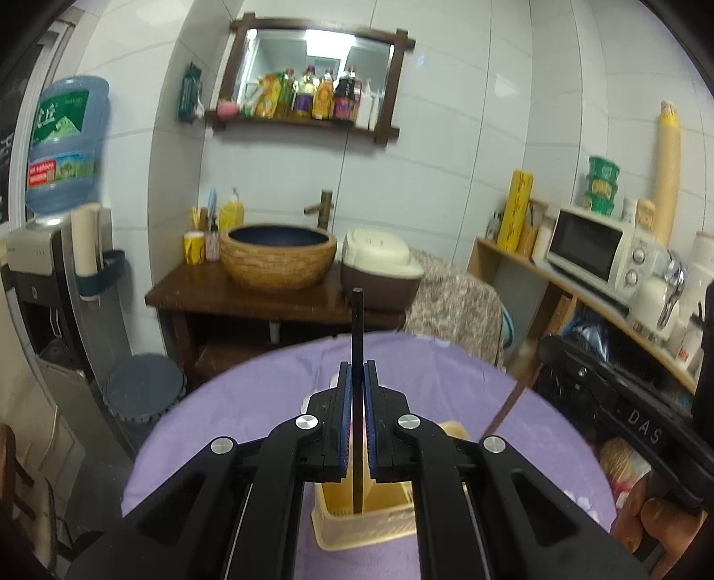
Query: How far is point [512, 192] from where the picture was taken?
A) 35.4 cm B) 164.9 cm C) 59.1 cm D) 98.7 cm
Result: D)
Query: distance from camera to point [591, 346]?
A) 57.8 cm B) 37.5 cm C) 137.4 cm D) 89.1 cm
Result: A)
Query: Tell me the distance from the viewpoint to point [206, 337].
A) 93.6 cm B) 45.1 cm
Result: A)
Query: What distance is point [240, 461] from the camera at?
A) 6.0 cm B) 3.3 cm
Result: A)
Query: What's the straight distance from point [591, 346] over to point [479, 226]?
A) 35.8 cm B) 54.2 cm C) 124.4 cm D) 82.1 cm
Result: D)
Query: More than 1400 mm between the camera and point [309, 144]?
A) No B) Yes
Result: A)
